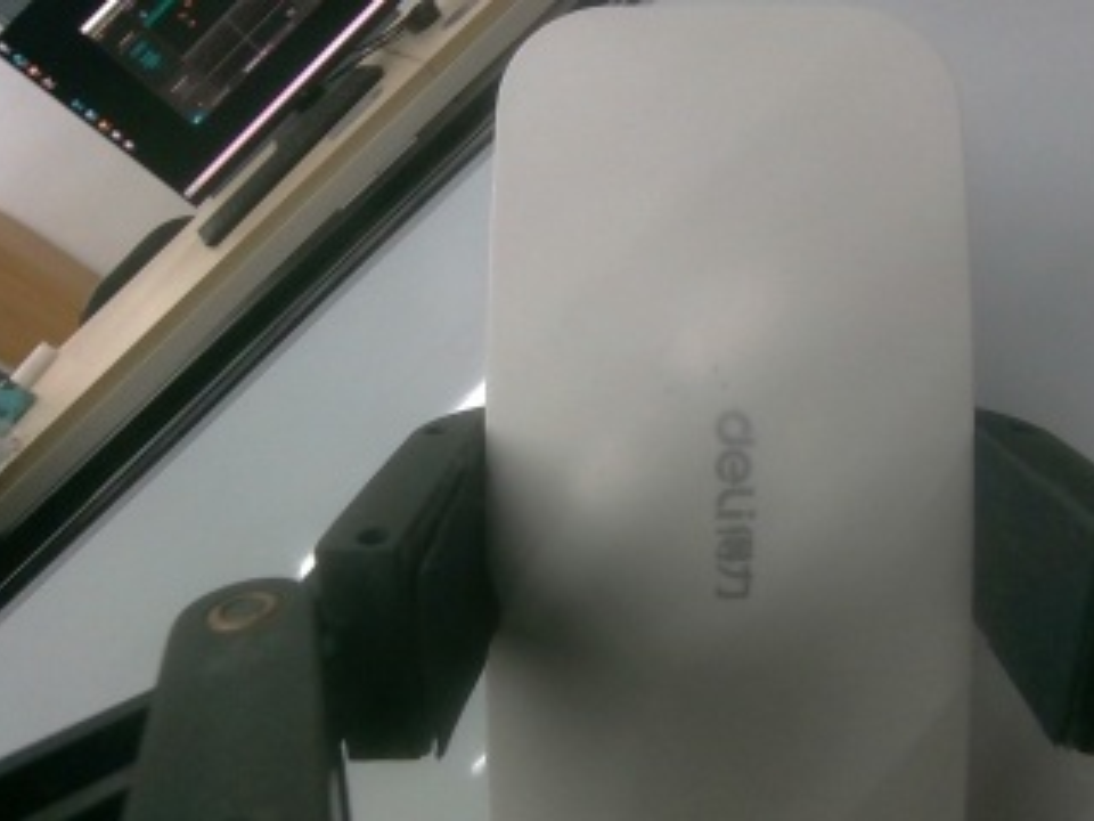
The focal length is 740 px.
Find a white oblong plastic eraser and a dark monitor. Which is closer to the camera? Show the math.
White oblong plastic eraser: at (733, 316), depth ≈ 9.2 cm
Dark monitor: at (179, 73), depth ≈ 132.9 cm
Depths: 9.2 < 132.9
Answer: white oblong plastic eraser
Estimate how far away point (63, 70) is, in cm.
125.8
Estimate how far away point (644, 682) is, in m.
0.090
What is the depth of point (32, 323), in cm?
319.4
